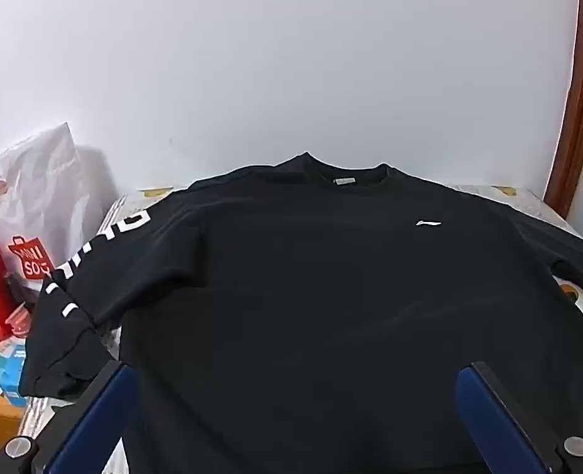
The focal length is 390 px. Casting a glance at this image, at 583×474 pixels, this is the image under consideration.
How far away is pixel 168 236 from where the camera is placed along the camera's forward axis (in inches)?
19.72

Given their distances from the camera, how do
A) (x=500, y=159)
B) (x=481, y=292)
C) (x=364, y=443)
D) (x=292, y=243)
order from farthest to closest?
(x=500, y=159) > (x=292, y=243) > (x=481, y=292) > (x=364, y=443)

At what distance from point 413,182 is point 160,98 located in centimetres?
49.3

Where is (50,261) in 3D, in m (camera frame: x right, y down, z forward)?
(-0.428, 0.038, 0.587)

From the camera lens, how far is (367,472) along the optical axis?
0.258 metres

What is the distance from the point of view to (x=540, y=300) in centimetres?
41.7

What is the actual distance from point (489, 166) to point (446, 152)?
0.120 meters

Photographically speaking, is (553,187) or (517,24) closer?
(517,24)

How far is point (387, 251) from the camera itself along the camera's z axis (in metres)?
0.518

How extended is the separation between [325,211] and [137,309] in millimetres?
330

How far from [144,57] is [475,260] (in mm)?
618

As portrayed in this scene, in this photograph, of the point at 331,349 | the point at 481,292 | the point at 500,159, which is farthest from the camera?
the point at 500,159

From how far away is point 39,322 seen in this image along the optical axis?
1.282 ft

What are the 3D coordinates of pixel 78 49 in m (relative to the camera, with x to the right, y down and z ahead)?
(-0.373, -0.332, 0.544)

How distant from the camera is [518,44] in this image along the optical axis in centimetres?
61.3

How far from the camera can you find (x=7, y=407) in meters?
0.450

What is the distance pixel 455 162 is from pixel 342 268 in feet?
1.412

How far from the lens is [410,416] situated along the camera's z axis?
298 mm

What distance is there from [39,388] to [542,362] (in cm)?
53.6

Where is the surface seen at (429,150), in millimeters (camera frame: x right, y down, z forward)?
(275, -175, 724)

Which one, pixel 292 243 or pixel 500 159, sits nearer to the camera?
pixel 292 243

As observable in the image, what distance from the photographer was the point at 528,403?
297mm
